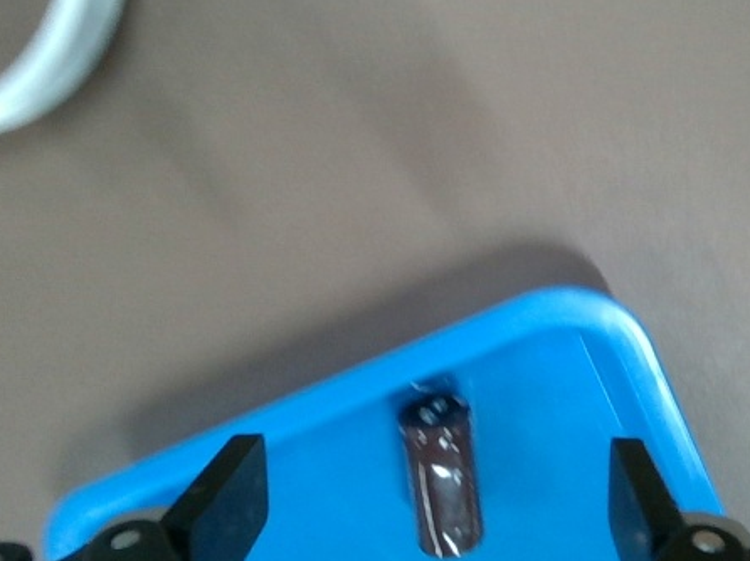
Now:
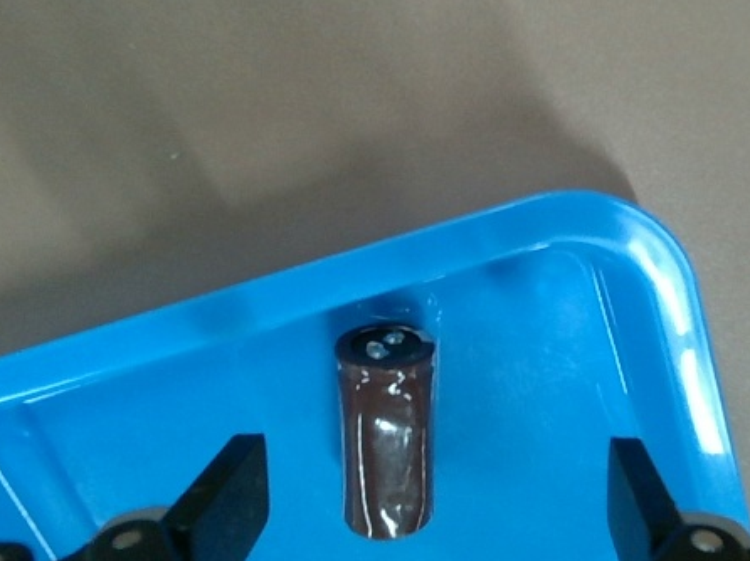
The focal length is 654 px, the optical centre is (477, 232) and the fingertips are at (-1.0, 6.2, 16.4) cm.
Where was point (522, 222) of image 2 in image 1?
[520, 317]
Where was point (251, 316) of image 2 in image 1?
[333, 403]
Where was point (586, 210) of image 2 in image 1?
[564, 303]
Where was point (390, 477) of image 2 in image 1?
[449, 509]
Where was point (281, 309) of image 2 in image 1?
[354, 395]
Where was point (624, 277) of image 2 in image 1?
[600, 344]
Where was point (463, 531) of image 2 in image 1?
[510, 547]
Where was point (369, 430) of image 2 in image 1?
[429, 475]
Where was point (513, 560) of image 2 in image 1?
out of view
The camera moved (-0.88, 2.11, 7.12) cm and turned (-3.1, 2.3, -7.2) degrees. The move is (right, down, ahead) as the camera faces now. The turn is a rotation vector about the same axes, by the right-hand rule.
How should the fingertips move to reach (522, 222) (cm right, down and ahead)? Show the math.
Same point in image 1: (520, 317)
Lens distortion: small
Without the rotation = (520, 317) rotated by (3.1, -2.3, 7.2) degrees = (485, 284)
Parallax in y = 284 - 222 = 62 px
Pixels from centre = 284 - 232 = 52 px
Depth = (focal length · move down - pixels from centre · move ahead) / parallax = (654 · 2.11 - 52 · 7.12) / 62 = (1379.94 - 370.24) / 62 = 1009.7 / 62 = 16.3 cm
Right of the camera = (x - centre x) · depth / focal length = (522 - 477) · 16.3 / 654 = 1.1 cm
Down from the camera = (y - centre y) · depth / focal length = (222 - 232) · 16.3 / 654 = -0.2 cm
From the fingertips = (right, down, depth) - fingertips = (1.1, -0.2, 16.3) - (-1.0, 6.2, 16.4) = (2.1, -6.4, -0.1) cm
If I closed now, would that point be between the fingertips? no
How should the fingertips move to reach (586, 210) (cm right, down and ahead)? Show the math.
Same point in image 1: (564, 303)
Lens distortion: small
Without the rotation = (564, 303) rotated by (3.1, -2.3, 7.2) degrees = (530, 276)
Parallax in y = 276 - 210 = 66 px
Pixels from centre = 276 - 232 = 44 px
Depth = (focal length · move down - pixels from centre · move ahead) / parallax = (654 · 2.11 - 44 · 7.12) / 66 = (1379.94 - 313.28) / 66 = 1066.66 / 66 = 16.2 cm
Right of the camera = (x - centre x) · depth / focal length = (586 - 477) · 16.2 / 654 = 2.7 cm
Down from the camera = (y - centre y) · depth / focal length = (210 - 232) · 16.2 / 654 = -0.5 cm
From the fingertips = (right, down, depth) - fingertips = (2.7, -0.5, 16.2) - (-1.0, 6.2, 16.4) = (3.7, -6.7, -0.2) cm
If I closed now, would that point be between the fingertips? no
